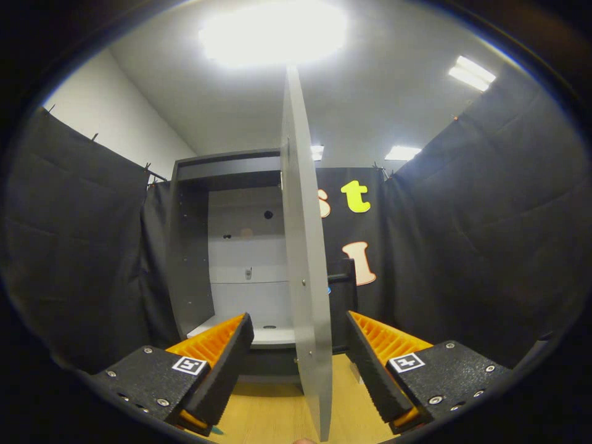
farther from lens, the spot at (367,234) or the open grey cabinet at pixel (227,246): The spot at (367,234).
